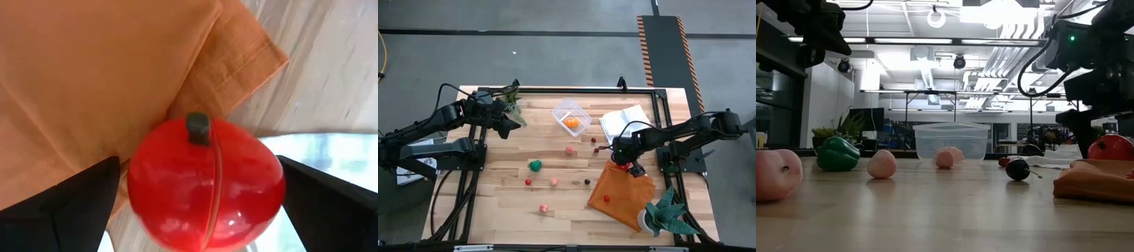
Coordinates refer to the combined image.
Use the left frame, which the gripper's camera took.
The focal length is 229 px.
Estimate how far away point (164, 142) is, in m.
0.08
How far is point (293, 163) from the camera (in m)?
0.09
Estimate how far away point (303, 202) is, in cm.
8.3
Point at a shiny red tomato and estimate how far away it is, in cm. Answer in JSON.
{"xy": [205, 183], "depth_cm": 7.2}
